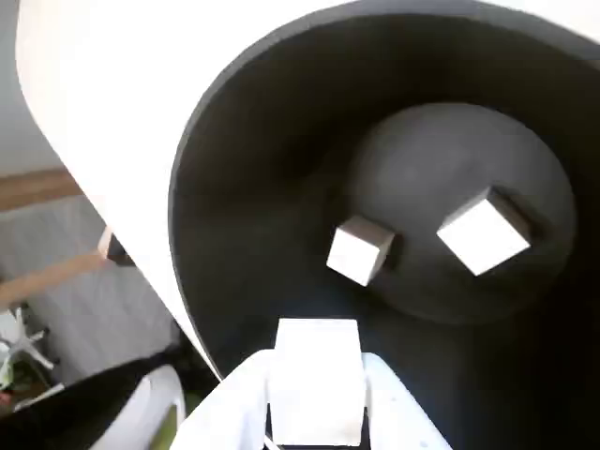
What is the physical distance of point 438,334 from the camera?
0.713 ft
